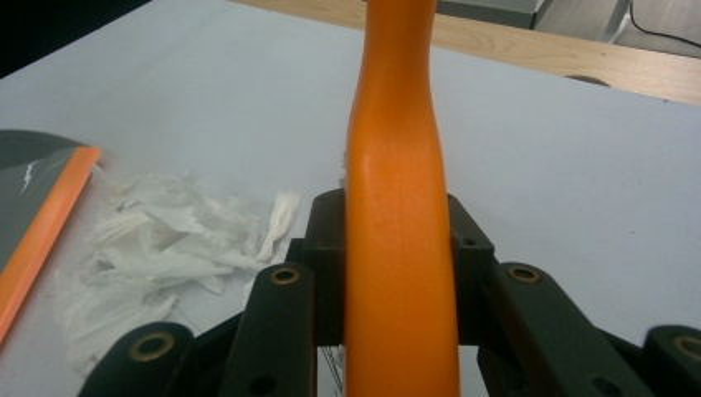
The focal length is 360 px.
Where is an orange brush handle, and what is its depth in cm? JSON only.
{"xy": [400, 336], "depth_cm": 6.9}
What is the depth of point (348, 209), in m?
0.085
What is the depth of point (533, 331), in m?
0.056
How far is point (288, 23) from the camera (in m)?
0.401
